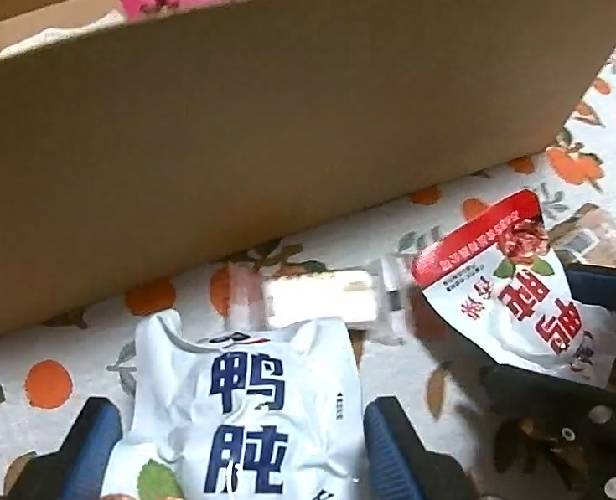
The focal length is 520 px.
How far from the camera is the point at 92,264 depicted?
16.3 cm

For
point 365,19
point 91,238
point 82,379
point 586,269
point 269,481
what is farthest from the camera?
point 586,269

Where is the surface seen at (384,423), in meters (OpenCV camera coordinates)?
(0.017, 0.038, 0.108)

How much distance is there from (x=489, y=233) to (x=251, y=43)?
0.128 metres

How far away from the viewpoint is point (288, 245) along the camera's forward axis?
0.217 m

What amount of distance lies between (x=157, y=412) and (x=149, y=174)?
0.065 meters

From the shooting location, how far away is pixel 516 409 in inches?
6.51

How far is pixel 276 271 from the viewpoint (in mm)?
209

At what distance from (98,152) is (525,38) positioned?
0.148 metres

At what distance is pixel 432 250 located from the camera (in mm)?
196

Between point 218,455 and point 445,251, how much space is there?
0.126 m

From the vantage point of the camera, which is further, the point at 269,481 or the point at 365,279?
the point at 365,279

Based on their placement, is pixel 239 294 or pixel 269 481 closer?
pixel 269 481

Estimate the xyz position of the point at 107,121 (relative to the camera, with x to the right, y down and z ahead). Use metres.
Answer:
(-0.046, -0.031, 0.112)

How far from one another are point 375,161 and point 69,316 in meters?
0.132

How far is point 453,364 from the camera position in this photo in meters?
0.201

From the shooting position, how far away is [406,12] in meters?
0.127

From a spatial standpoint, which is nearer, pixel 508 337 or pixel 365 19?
pixel 365 19

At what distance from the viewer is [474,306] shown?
0.626 ft

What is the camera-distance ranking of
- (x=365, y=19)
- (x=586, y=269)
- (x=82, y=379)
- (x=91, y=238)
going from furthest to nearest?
(x=586, y=269)
(x=82, y=379)
(x=91, y=238)
(x=365, y=19)

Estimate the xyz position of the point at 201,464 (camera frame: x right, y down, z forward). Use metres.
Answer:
(-0.022, 0.045, 0.101)

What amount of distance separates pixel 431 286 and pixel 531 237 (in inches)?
2.06

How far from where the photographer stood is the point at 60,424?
0.163 m
